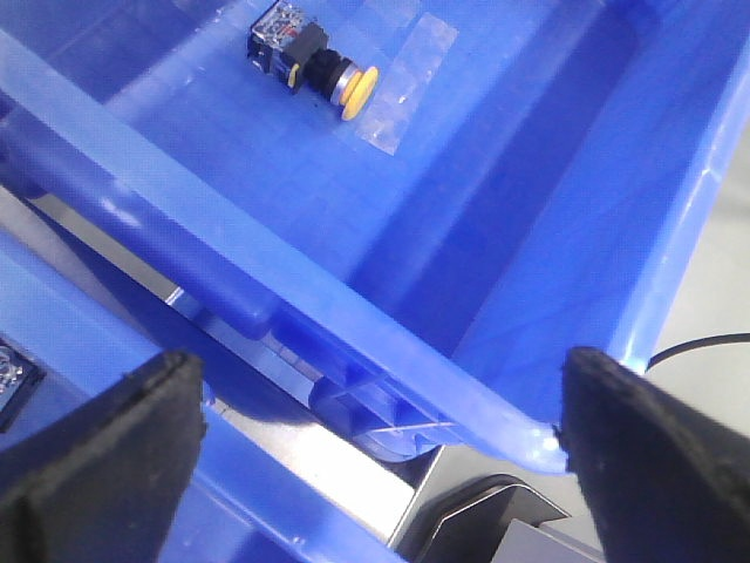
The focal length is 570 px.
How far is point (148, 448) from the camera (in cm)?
8.6
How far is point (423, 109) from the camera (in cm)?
41.1
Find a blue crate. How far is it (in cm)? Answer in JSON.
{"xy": [430, 275], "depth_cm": 36.8}
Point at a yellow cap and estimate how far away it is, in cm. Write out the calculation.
Location: (358, 93)
Opposite edges: (344, 120), (371, 66)
Apparent size = sqrt((371 - 344)^2 + (120 - 66)^2) = 60 px
True size: about 3.8 cm
Depth = focal length * true size / apparent size = 570 * 3.8 / 60 = 36.1 cm
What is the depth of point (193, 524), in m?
0.286
